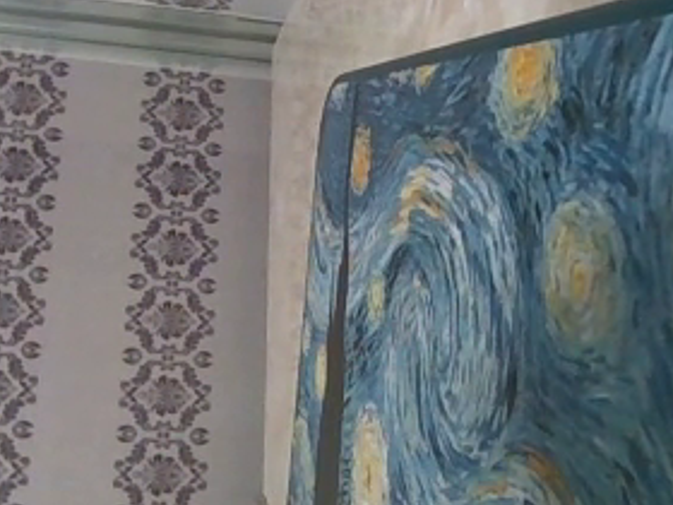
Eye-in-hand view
- lens-to-pixel (x=90, y=429) distance (centimetres): 72.0
- 3D dist pixel (x=169, y=49) to pixel (x=606, y=217) (centimetres): 74.4
- lens-to-pixel (x=529, y=8) distance (centimetres): 28.6
